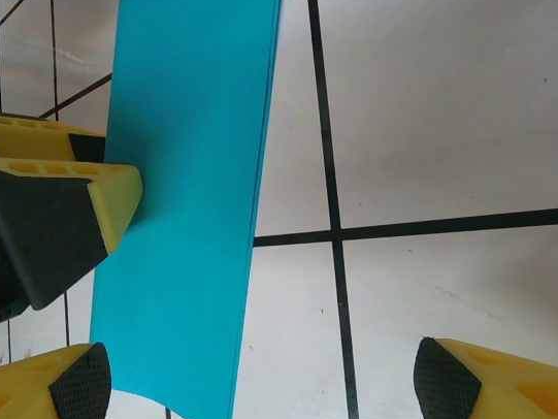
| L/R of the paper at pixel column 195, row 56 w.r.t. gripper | left |
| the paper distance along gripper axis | 0.13 metres |
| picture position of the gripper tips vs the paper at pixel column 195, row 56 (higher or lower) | lower |
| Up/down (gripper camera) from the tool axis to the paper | up |
